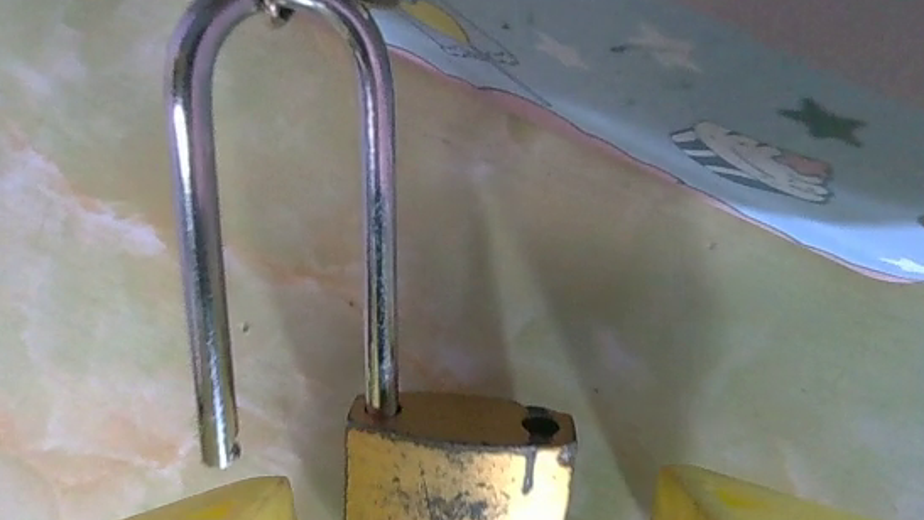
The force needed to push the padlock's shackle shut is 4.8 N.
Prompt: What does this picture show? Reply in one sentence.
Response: It shows an open, scuffed brass-coloured padlock with a long shackle between two yellow gripper fingers, in front of a marbled surface.

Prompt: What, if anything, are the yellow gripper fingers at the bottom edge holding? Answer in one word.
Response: Nothing

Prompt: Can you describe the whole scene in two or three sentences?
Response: An open padlock with a worn, gold-coloured body and a long silver shackle sits over a marbled green and peach surface. A pale blue cartoon-print material with stars on it is in the upper right. Two yellow gripper fingers poke in at the bottom edge.

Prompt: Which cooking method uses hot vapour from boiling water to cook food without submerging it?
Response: Steaming

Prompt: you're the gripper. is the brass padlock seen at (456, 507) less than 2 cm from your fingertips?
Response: Yes

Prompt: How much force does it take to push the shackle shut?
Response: 4.8 N

